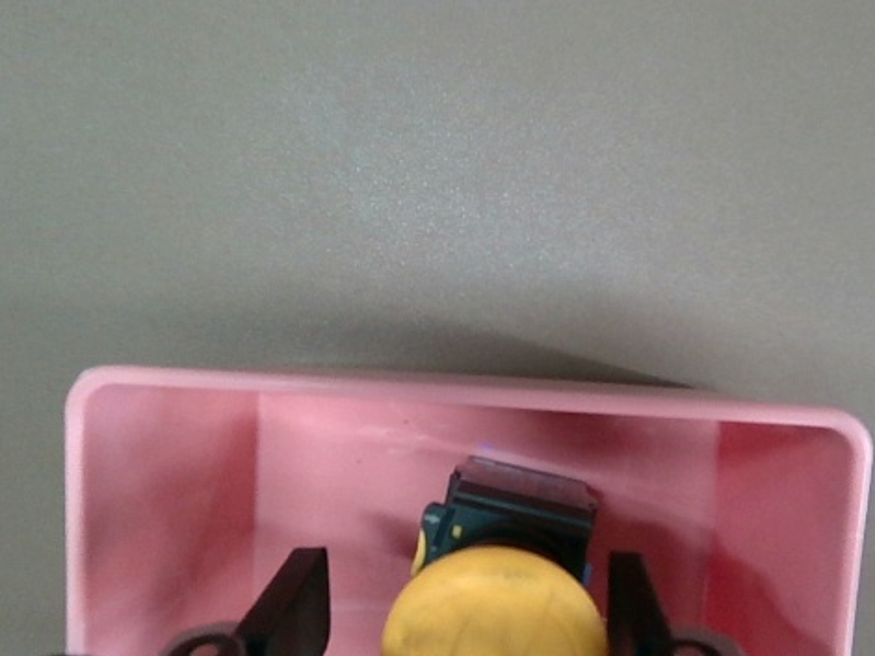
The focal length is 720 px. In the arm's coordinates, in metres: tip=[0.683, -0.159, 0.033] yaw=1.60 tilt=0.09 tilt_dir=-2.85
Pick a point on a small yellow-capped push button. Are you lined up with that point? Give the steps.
Small yellow-capped push button: pixel (491, 655)
Where the gripper would land: (471, 588)
Error right in the image: about 0.007 m
Error up in the image: about 0.008 m, after correcting for the viewing angle (in raw pixels, the point is below the landing spot)
Image right, in the arm's axes = (cos(yaw), sin(yaw)) = (cos(1.60), sin(1.60)) = (-0.029, 1.000)
Image up, in the arm's axes = (-sin(yaw), cos(yaw)) = (-1.000, -0.029)
Move = error right * image right + error up * image up = 0.007 * (-0.029, 1.000) + 0.008 * (-1.000, -0.029) = (-0.008, 0.007) m
Goal = tip + move = (0.683, -0.159) + (-0.008, 0.007) = (0.675, -0.152) m
Length of the move = sqrt((-0.008)^2 + 0.007^2) = 0.011 m
Lined up (within 0.02 m)? 0.011 < 0.02, so yes
